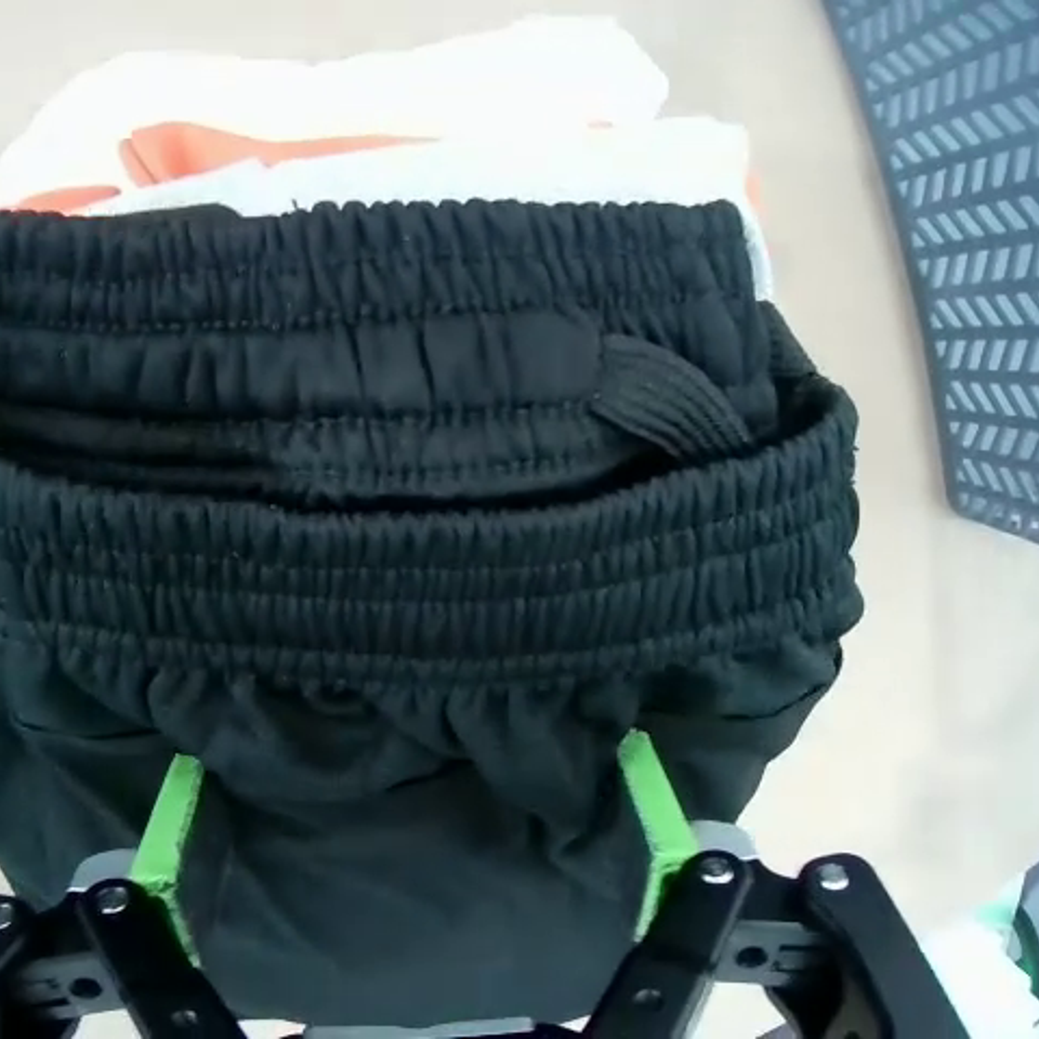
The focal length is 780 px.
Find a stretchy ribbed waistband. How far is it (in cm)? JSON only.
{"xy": [377, 345], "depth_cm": 9.0}
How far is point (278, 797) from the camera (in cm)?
11.4
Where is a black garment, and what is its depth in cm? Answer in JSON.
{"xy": [382, 507], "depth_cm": 9.5}
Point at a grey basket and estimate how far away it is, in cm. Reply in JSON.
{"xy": [979, 91], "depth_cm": 19.0}
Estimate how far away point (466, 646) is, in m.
0.102
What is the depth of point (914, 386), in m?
0.281
